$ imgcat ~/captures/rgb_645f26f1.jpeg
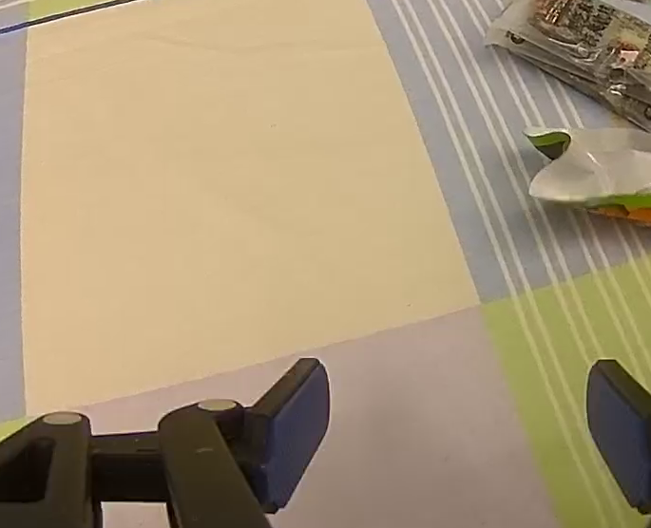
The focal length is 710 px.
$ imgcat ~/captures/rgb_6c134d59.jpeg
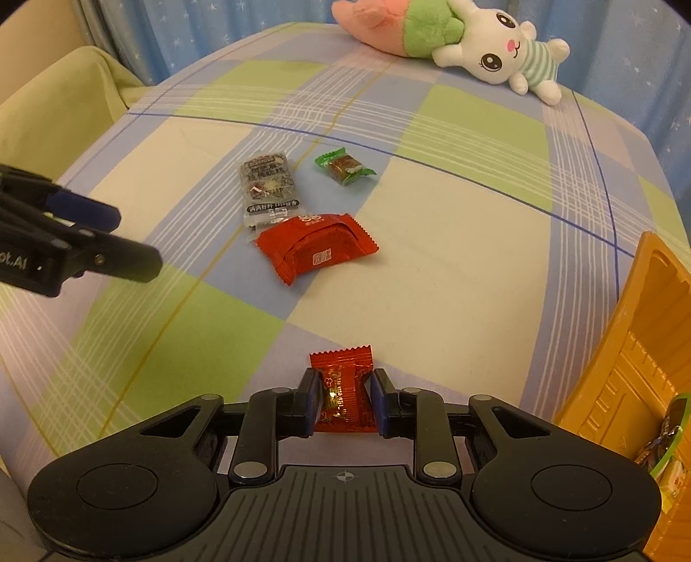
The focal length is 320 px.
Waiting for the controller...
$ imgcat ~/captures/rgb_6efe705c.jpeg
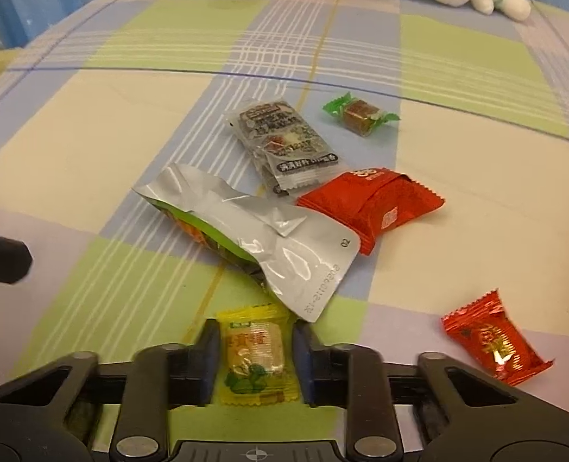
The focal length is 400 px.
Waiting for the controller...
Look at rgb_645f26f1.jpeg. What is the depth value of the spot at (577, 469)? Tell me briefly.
The depth is 19.1 cm.
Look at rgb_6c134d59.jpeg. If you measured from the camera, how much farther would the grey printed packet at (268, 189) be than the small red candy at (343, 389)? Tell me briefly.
Estimated 7.7 cm.
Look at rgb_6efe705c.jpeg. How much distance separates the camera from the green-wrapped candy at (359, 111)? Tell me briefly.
It's about 25.5 cm away.
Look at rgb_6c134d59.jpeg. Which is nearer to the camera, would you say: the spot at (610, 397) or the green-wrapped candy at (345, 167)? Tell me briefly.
It looks like the spot at (610, 397) is nearer.
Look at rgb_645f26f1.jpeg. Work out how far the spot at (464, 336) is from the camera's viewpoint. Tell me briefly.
Roughly 21.3 cm from the viewpoint.
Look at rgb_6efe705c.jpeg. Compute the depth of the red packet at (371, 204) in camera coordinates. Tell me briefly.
The red packet at (371, 204) sits about 19.0 cm away.
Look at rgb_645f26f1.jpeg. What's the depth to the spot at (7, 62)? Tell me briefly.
Maybe 27.5 cm.
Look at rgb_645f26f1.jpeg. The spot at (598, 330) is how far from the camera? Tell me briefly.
That's 21.1 cm.
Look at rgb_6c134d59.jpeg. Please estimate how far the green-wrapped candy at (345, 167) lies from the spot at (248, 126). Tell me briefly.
Straight line: 14.1 cm.
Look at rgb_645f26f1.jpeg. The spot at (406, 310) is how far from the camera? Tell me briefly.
Maybe 21.8 cm.
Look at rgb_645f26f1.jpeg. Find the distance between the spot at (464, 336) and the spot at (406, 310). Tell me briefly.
The distance is about 2.0 cm.
